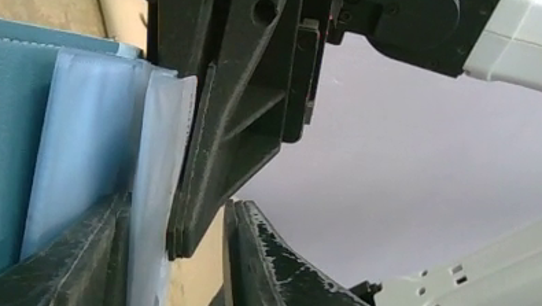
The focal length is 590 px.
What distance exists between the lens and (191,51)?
0.627 feet

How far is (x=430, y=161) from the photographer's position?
0.750 m

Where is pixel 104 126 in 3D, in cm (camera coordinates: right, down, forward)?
(-3.8, -0.6, 13.1)

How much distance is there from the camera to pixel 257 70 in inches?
8.88

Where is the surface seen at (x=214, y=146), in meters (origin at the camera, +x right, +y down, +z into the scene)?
(-0.018, -0.002, 0.184)

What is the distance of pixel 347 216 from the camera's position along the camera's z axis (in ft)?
2.573

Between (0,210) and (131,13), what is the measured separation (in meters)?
0.533

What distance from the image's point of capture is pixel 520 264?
0.427m

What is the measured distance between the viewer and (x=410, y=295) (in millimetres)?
460

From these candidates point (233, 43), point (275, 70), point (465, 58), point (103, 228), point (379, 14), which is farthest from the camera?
point (465, 58)

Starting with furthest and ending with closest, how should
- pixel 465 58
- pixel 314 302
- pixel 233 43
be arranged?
pixel 465 58
pixel 233 43
pixel 314 302

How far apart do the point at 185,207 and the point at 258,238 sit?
7.0cm

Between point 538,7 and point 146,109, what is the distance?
9.28 inches

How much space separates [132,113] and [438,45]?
0.677ft

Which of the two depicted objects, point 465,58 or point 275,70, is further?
point 465,58

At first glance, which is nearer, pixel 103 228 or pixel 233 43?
pixel 103 228

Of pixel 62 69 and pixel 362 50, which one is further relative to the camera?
pixel 362 50

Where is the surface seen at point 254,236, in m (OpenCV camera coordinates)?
(-0.003, 0.015, 0.110)

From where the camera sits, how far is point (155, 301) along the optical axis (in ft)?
0.571

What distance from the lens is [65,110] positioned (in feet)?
0.396

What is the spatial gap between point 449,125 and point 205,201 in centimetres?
60.1

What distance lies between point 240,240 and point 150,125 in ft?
0.159

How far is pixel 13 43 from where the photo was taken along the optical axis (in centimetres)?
11.4
